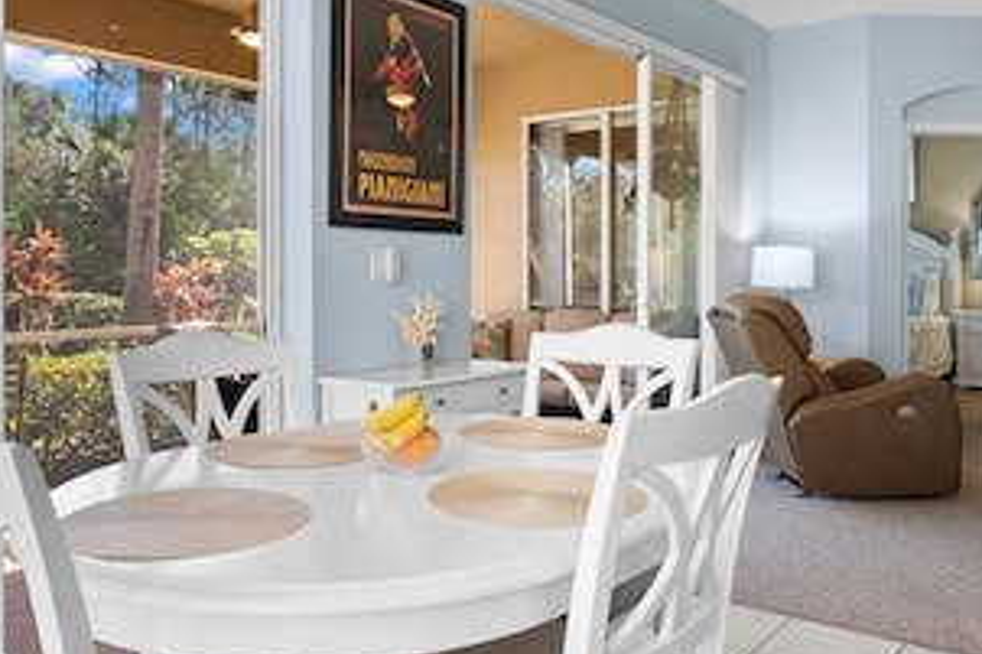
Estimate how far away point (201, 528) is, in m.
1.310
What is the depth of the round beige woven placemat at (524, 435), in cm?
194.4
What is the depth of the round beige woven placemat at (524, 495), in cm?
144.6
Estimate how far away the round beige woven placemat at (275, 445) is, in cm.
179.5
